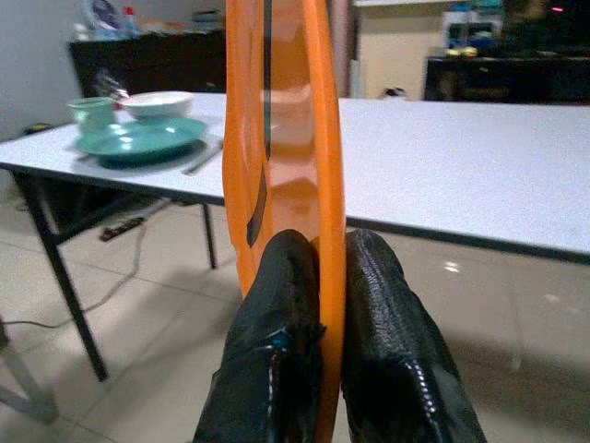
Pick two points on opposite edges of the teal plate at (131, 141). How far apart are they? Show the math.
Physical size: about 20.9 cm
Edge pixels: (77, 147), (202, 135)
Apparent size = sqrt((202 - 77)^2 + (147 - 135)^2) = 126 px
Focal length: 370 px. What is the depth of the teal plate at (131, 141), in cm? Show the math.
Depth = focal length * physical size / apparent size = 370 * 20.9 / 126 = 61.4 cm
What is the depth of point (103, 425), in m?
0.883
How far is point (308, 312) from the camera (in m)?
0.064
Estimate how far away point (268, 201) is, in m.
0.141
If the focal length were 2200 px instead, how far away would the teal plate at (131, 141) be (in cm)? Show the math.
Depth = focal length * physical size / apparent size = 2200 * 20.9 / 126 = 364.9 cm
